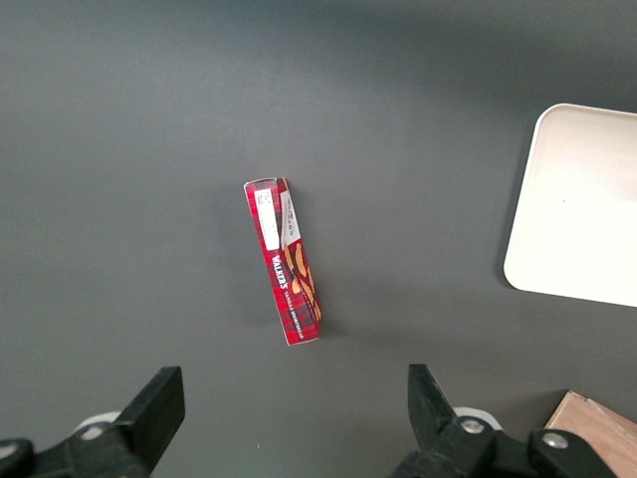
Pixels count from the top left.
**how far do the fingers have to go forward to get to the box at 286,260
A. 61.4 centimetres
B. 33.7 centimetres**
B

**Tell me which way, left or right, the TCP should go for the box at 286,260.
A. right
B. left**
B

